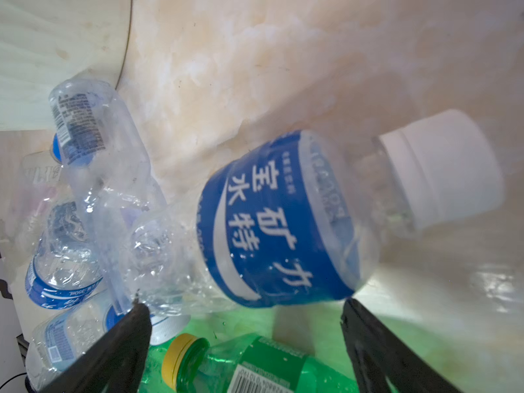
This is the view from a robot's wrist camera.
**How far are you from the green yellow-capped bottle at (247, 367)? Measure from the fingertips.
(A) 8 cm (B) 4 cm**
(B) 4 cm

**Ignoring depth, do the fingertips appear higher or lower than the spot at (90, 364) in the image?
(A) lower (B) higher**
(B) higher

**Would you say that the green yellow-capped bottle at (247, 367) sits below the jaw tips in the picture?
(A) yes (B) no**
(A) yes

